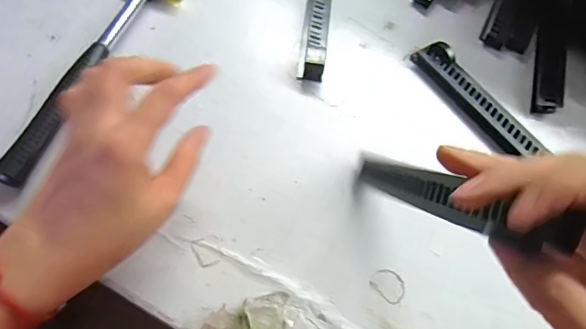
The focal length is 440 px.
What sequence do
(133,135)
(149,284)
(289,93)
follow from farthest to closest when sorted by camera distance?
(289,93), (149,284), (133,135)

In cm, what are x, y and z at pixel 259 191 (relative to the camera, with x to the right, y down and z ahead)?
(-2.6, 2.1, 33.7)

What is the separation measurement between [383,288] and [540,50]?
11.00 inches

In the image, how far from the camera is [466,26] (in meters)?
0.437

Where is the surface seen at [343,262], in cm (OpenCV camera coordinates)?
(3.6, 7.2, 31.8)

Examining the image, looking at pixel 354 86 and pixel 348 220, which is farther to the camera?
pixel 354 86

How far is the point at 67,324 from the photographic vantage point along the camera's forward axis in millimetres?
889

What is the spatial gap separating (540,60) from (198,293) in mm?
365

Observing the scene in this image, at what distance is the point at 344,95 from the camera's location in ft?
1.275

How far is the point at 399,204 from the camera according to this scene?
34.0 cm

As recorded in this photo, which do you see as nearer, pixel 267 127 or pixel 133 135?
pixel 133 135

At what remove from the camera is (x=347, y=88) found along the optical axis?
0.392m

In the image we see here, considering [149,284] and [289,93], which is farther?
[289,93]

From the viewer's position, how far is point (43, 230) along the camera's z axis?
9.86 inches

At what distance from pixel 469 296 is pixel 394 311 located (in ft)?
0.185

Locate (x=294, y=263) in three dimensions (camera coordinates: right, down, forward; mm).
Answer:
(1, 71, 313)

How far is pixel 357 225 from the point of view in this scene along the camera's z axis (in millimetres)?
332

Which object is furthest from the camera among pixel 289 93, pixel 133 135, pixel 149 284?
pixel 289 93

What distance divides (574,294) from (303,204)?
203mm

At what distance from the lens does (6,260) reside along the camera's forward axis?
0.251 metres

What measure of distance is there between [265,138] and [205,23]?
14.2cm

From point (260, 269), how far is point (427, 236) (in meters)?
0.127

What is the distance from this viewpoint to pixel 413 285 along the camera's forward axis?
31.1cm
